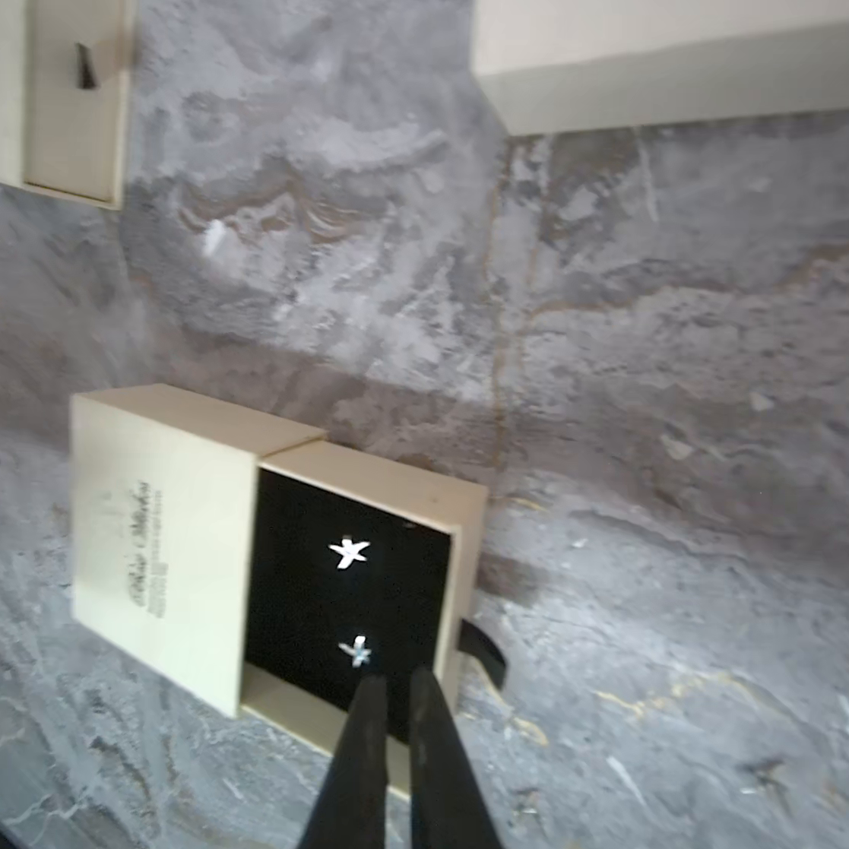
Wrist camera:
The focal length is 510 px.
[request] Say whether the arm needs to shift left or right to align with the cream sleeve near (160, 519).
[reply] Left
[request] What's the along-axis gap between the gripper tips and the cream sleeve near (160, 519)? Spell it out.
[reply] Sixty-six millimetres
